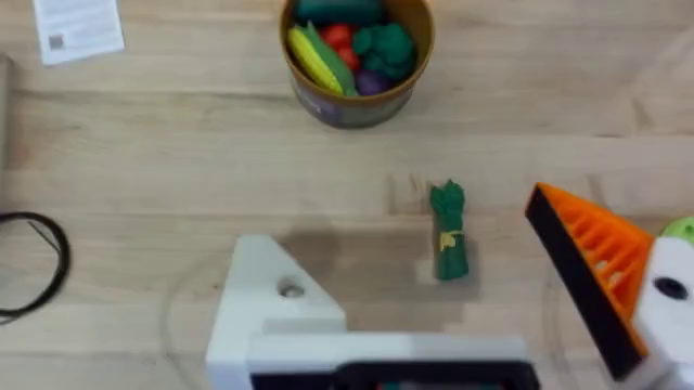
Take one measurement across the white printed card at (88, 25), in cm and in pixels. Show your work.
Actual size ≈ 9.6 cm
Edges: (38, 33), (119, 21)
Size in the image = sqrt((119 - 38)^2 + (33 - 21)^2) = 82 px
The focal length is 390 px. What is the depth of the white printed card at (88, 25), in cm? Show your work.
Depth = focal length * actual size / size in the image = 390 * 9.6 / 82 = 45.7 cm
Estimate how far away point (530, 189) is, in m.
0.440
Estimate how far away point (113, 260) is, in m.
0.405
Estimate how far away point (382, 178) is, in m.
0.438
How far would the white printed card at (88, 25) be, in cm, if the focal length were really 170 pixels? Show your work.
Depth = focal length * actual size / size in the image = 170 * 9.6 / 82 = 19.9 cm
